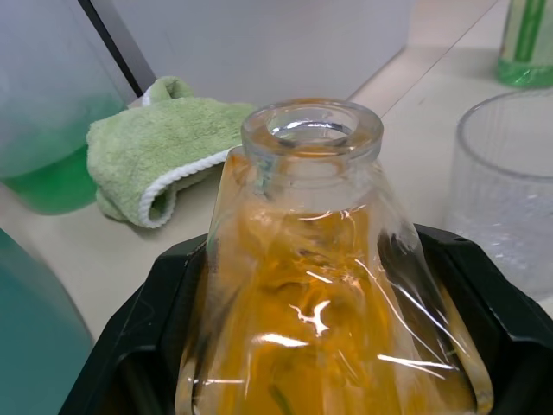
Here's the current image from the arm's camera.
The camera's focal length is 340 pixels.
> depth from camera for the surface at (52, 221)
That's 15.4 in.
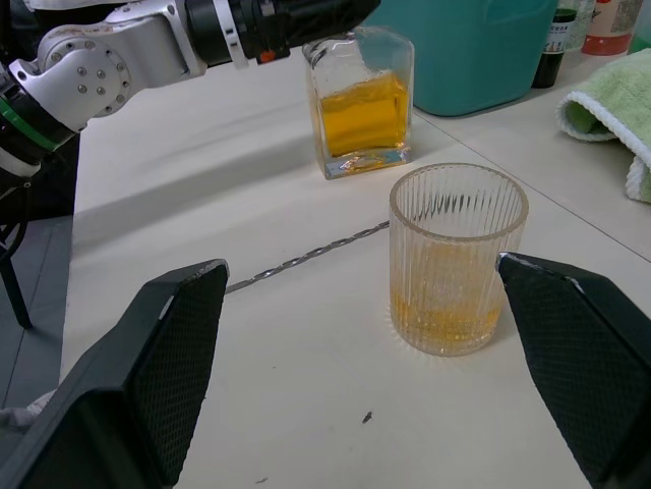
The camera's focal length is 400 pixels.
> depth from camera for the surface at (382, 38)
That's 13.0 in.
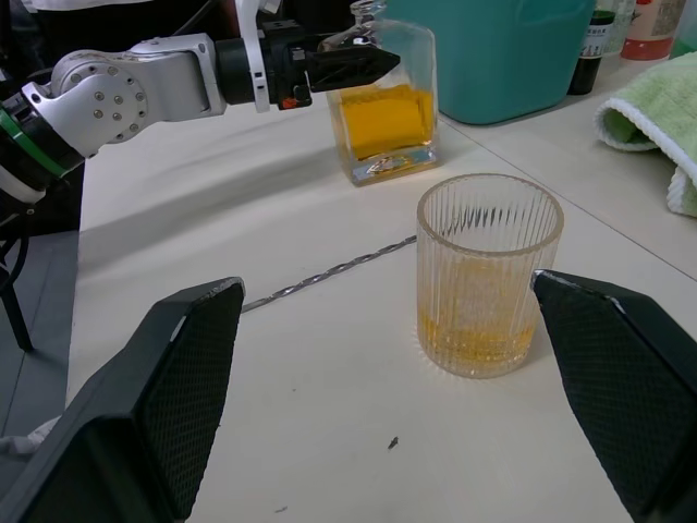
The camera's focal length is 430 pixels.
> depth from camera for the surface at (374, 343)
That's 10.4 in.
